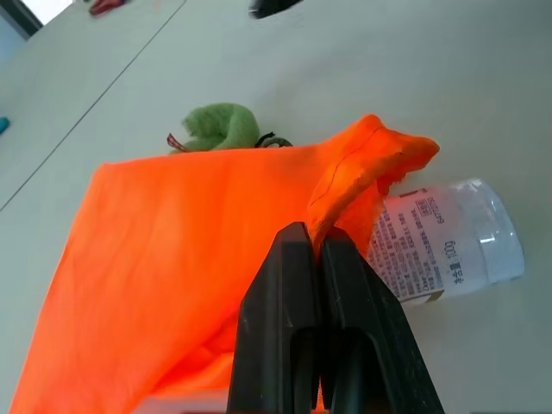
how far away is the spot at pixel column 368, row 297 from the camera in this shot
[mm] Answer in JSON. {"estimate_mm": 66}
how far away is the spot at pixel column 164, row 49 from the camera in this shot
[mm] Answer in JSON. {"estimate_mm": 371}
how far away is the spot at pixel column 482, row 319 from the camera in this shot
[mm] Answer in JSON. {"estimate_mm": 120}
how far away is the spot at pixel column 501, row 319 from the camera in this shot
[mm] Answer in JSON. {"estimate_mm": 118}
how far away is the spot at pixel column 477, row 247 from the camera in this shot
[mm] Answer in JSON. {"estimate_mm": 117}
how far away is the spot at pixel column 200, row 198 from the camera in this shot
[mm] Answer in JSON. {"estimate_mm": 148}
